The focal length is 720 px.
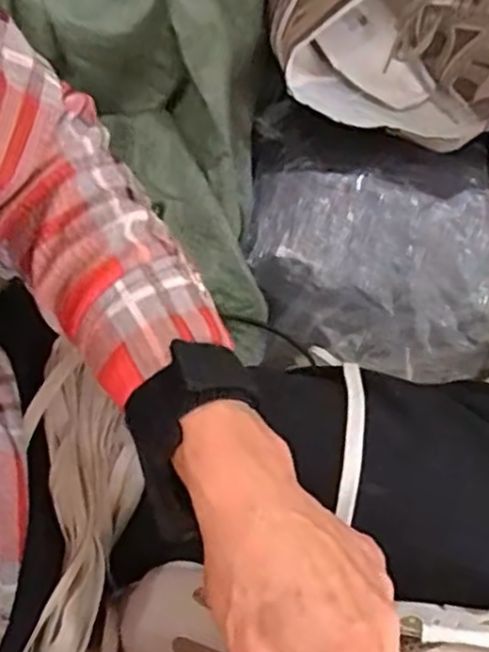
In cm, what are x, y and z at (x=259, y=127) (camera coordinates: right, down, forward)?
(1.5, -20.5, 78.6)

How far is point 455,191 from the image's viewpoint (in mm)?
712

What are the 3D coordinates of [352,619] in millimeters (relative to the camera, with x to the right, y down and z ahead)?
(40, 109, 258)

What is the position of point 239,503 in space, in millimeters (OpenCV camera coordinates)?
(-2, 67, 267)

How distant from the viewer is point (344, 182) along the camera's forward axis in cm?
71.7

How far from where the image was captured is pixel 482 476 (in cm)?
33.4

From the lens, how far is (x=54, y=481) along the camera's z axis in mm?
365

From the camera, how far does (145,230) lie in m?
0.317

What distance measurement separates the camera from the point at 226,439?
279mm

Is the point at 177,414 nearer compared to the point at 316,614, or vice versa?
the point at 316,614

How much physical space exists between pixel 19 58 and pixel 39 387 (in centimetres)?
16.9

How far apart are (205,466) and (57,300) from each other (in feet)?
0.345

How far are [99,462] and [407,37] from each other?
545mm

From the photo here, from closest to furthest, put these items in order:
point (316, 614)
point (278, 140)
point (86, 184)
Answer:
1. point (316, 614)
2. point (86, 184)
3. point (278, 140)

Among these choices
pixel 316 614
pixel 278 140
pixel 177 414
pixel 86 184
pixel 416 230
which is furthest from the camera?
pixel 278 140

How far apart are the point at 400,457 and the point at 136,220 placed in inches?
6.55

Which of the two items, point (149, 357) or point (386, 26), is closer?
point (149, 357)

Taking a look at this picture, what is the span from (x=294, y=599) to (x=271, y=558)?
1.7 centimetres

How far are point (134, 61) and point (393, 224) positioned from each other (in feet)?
0.993

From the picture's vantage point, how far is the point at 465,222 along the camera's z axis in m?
0.708

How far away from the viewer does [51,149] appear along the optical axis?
12.33 inches

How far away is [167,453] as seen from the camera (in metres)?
0.292
